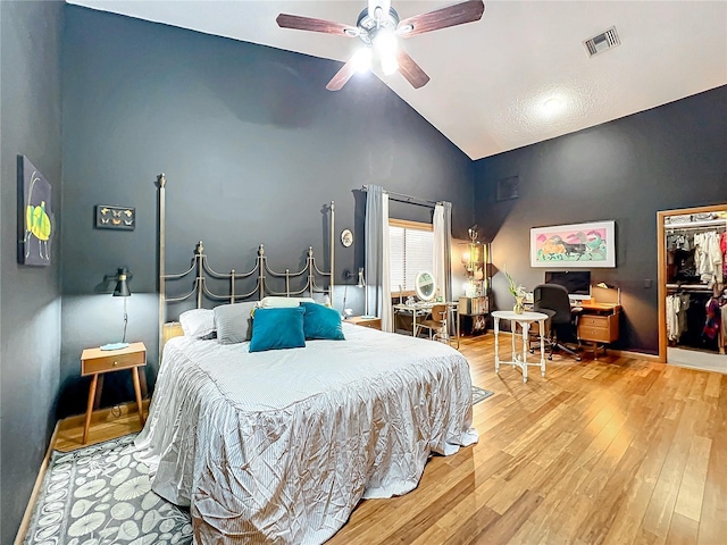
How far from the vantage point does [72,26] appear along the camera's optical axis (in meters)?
2.68

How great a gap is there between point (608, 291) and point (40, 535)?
6.44 m

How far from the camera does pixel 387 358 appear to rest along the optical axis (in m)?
2.13

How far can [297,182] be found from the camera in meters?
3.95

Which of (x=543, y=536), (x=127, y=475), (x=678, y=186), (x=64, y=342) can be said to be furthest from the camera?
(x=678, y=186)

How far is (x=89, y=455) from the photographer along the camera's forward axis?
2.27m

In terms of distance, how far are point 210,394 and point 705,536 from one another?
2.57 m

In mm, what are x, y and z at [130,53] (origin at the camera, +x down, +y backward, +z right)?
(-2039, -2912, -2177)

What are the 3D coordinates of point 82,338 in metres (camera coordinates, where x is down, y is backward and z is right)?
(0.58, -2.72, -2.45)

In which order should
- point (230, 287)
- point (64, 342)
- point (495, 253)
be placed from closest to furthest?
point (64, 342) → point (230, 287) → point (495, 253)

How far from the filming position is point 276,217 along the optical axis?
12.4 feet

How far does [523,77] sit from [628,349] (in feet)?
13.9

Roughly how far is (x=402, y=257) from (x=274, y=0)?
3.63m

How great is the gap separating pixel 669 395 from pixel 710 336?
2.95 m

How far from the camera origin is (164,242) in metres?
3.05

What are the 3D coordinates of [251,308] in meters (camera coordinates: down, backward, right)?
(0.32, -2.77, -0.99)

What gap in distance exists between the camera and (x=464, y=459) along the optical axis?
219 cm

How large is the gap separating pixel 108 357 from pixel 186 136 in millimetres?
2191

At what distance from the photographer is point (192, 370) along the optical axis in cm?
197

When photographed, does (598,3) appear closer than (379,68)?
Yes

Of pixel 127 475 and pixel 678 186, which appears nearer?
pixel 127 475

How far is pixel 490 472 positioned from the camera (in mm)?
2033

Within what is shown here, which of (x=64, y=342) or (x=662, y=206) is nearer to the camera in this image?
(x=64, y=342)
